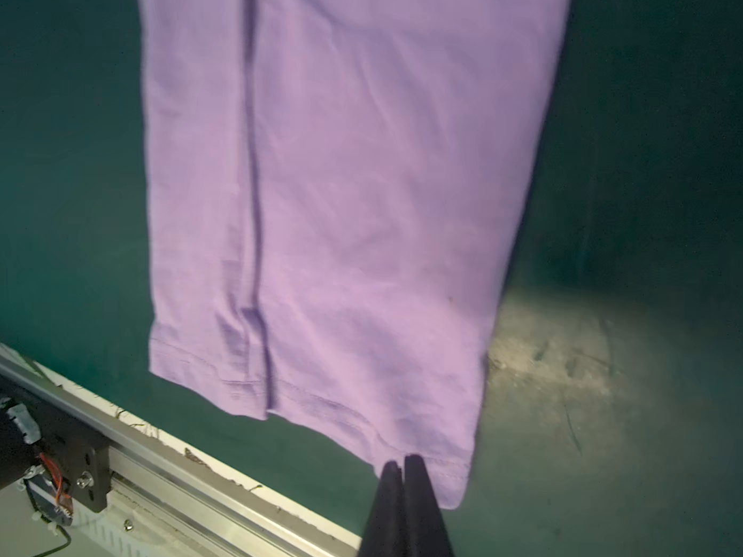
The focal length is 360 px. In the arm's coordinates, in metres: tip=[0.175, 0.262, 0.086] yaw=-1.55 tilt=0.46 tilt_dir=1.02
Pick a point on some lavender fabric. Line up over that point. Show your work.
Lavender fabric: pixel (345, 103)
Spot straight below the gripper: (455, 354)
Offset right in the picture ≈ -0.051 m
Offset up in the picture ≈ 0.103 m
Picture right, in the arm's axes = (cos(yaw), sin(yaw)) = (cos(-1.55), sin(-1.55)) = (0.021, -1.000)
Picture up, in the arm's axes = (-sin(yaw), cos(yaw)) = (1.000, 0.021)
Move = offset right × picture right + offset up × picture up = -0.051 × (0.021, -1.000) + 0.103 × (1.000, 0.021) = (0.102, 0.053) m
Target = tip + move = (0.175, 0.262) + (0.102, 0.053) = (0.277, 0.315) m
Distance to move = √(0.102² + 0.053²) = 0.115 m
Lined up to begin with (within 0.02 m)? 0.115 ≥ 0.02, so no
